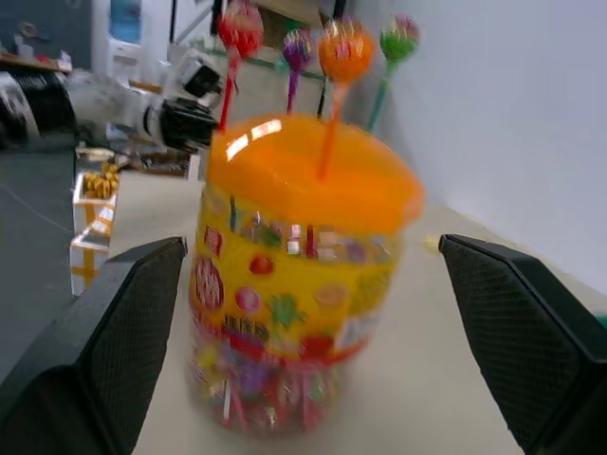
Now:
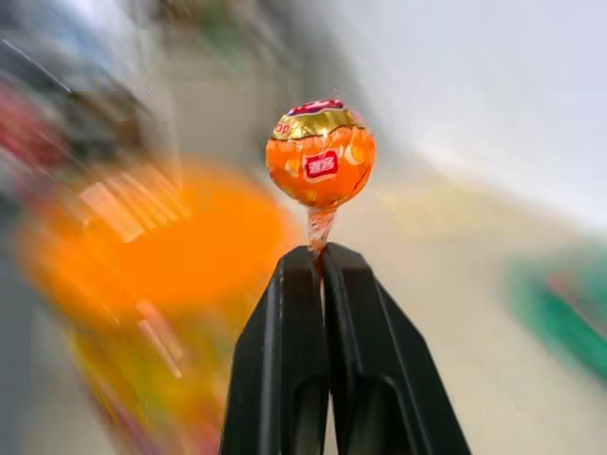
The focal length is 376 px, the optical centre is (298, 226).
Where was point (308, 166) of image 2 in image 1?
moved
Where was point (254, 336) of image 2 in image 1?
on the gripper
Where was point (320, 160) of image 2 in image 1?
moved
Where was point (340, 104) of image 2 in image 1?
moved
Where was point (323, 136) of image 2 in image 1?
moved
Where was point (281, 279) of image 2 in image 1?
on the gripper
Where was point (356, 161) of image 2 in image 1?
moved
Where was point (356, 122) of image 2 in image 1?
moved
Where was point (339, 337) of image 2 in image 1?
on the gripper
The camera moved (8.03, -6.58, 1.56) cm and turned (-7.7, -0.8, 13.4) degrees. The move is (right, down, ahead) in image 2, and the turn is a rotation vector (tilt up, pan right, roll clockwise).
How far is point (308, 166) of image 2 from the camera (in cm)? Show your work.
In image 1: it moved, so can't triangulate
Depth by eye ≈ 8.8 cm
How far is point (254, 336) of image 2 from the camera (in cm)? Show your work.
In image 1: it moves with the camera, so can't triangulate
Depth by eye ≈ 6.6 cm
